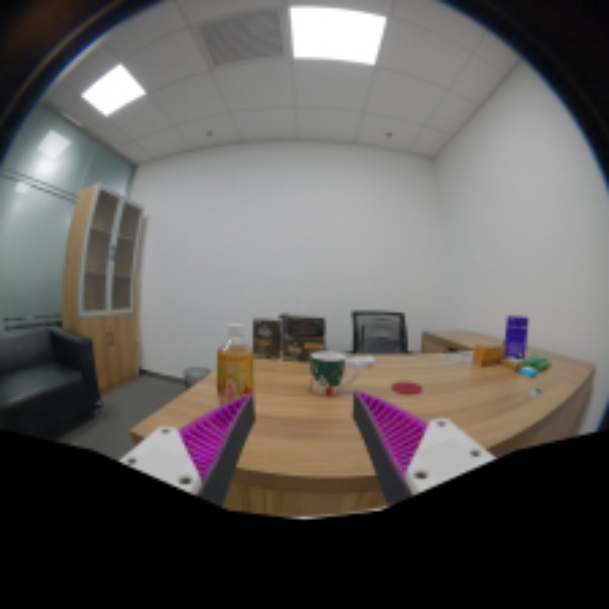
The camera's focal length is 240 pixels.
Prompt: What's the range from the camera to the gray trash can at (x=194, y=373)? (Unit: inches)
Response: 70.9

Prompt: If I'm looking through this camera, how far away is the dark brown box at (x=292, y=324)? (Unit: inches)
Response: 33.4

